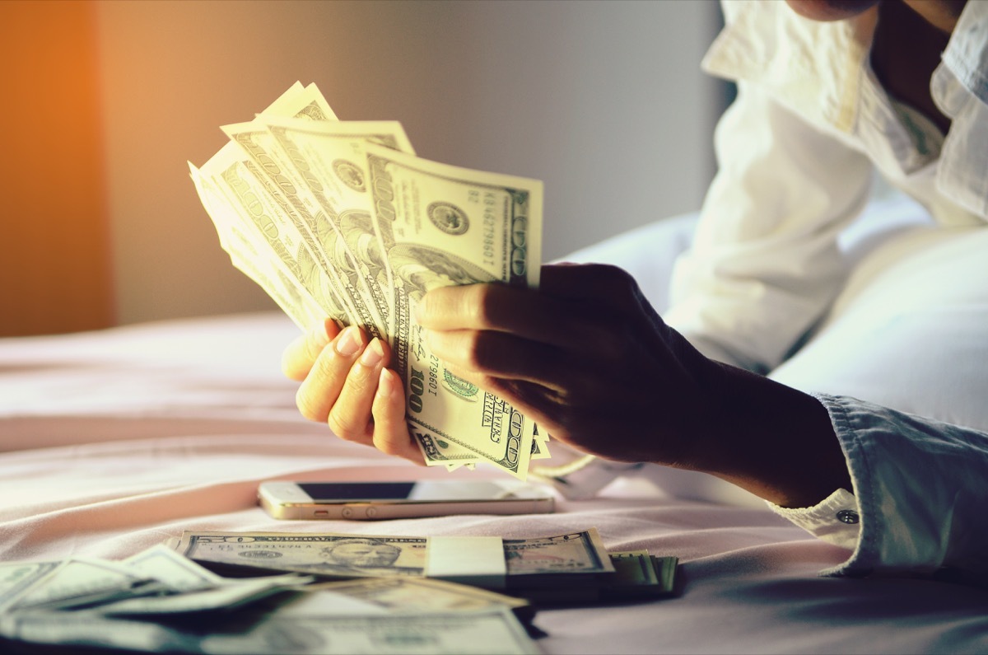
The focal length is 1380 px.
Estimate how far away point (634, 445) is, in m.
0.47
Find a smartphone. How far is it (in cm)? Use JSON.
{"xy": [402, 498], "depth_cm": 56.9}
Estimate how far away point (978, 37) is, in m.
0.63
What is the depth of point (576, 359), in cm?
44.9
